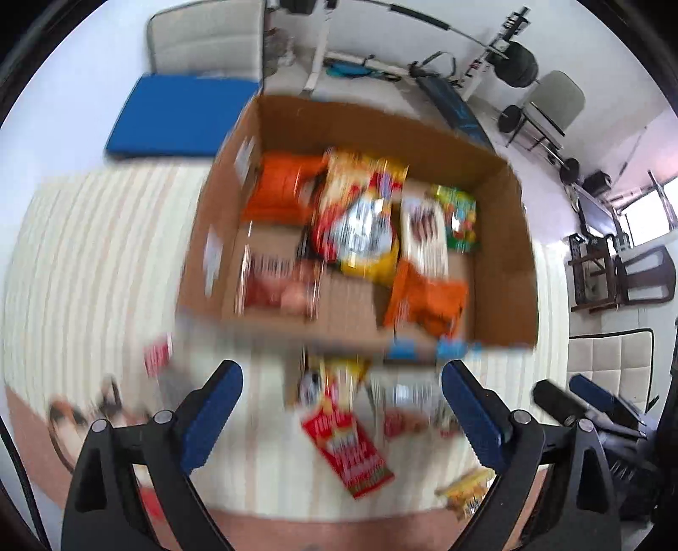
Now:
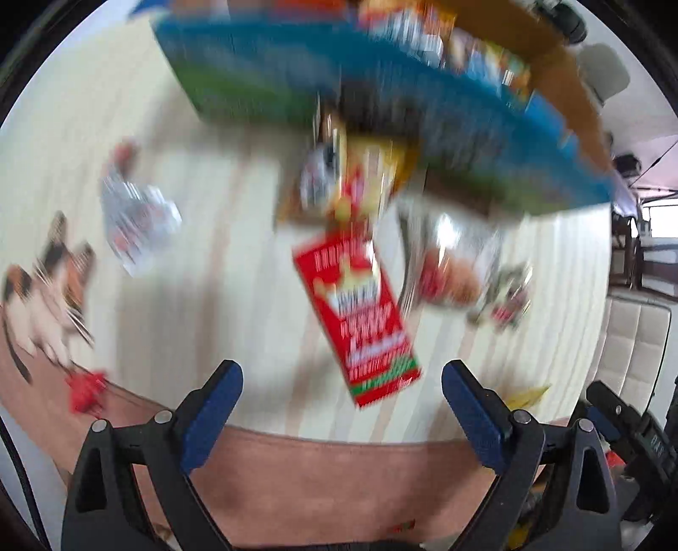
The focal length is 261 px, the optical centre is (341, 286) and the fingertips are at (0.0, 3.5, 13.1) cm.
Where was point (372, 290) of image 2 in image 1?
[352, 437]
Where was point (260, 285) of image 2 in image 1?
[282, 444]
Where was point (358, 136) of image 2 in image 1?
[331, 359]
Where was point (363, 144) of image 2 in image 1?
[335, 364]
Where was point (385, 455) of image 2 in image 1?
[380, 523]
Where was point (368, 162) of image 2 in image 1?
[339, 376]
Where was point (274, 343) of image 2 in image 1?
[297, 472]
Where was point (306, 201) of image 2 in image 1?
[305, 404]
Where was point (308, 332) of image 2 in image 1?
[317, 465]
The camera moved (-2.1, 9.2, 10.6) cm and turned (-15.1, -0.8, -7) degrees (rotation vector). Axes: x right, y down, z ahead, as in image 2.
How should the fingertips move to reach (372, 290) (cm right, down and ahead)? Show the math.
In image 1: (352, 437)
Lens distortion: too large to triangulate
Depth ≈ 18.0 cm
Right of the camera = (x - centre x) · depth / focal length = (372 - 341) · 18.0 / 261 = 2.1 cm
Down from the camera = (y - centre y) · depth / focal length = (290 - 286) · 18.0 / 261 = 0.3 cm
Offset = (right, down, depth) - fingertips = (2.1, 0.3, 18.0) - (0.0, 3.5, 13.1) = (2.1, -3.2, 4.9) cm
Between the fingers? no
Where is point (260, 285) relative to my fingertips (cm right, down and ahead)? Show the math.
In image 1: (282, 444)
Lens distortion: too large to triangulate
Depth ≈ 16.8 cm
Right of the camera ≈ -5.4 cm
Down from the camera ≈ -0.1 cm
Offset = (right, down, depth) - fingertips = (-5.4, -0.1, 16.8) - (0.0, 3.5, 13.1) = (-5.4, -3.6, 3.7) cm
Between the fingers? no
